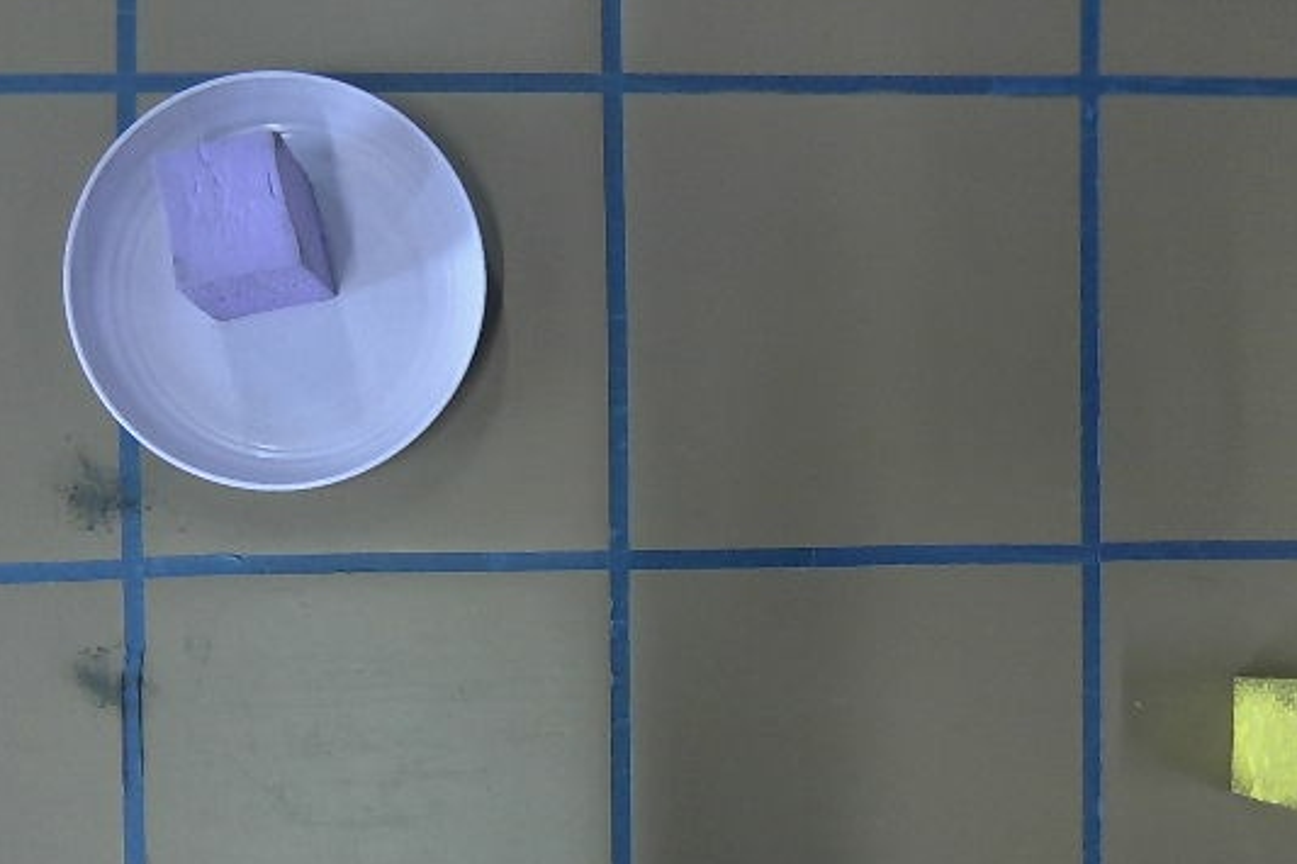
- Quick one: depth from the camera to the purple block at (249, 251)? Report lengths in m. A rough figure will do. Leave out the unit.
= 0.50
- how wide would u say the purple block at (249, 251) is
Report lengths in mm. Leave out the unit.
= 71
